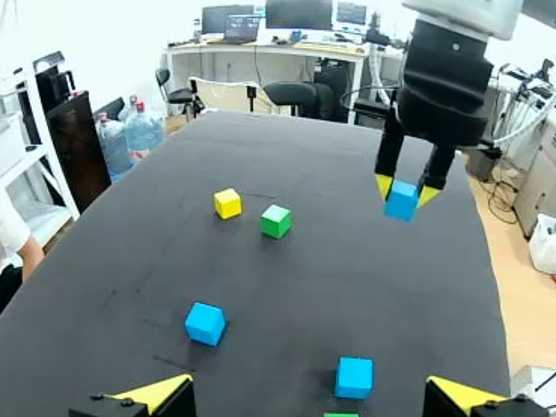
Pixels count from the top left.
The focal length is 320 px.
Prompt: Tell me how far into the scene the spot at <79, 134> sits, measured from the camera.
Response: 161 centimetres

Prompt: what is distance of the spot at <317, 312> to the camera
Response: 34 centimetres

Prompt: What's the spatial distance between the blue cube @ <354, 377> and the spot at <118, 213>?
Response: 45 centimetres

